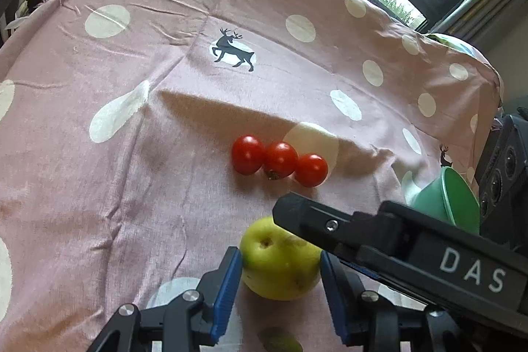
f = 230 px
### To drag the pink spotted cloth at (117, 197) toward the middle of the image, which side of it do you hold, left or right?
Right.

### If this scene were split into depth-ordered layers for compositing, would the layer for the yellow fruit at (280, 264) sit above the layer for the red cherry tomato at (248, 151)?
Yes.

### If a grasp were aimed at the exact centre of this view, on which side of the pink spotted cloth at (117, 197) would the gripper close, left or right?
Right.

